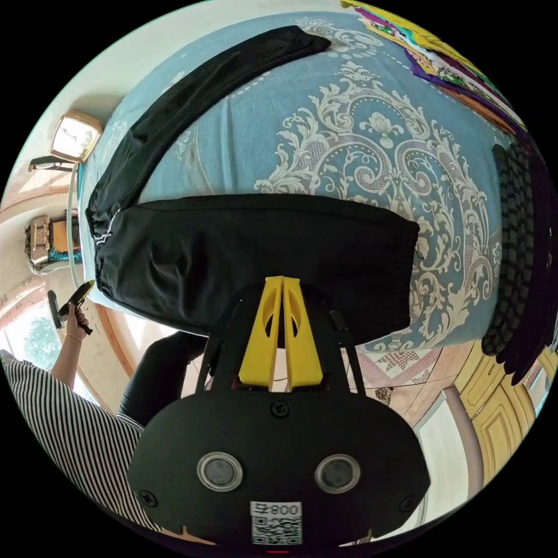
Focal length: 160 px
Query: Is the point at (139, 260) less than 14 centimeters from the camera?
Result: No.
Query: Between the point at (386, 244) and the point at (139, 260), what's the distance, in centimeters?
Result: 51.5 centimeters.
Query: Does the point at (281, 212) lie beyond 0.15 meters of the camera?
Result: Yes.
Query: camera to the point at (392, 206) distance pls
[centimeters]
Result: 17.4 centimeters.
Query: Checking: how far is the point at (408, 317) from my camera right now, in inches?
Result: 6.9 inches.
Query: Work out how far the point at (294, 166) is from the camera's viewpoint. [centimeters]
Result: 19.5 centimeters.
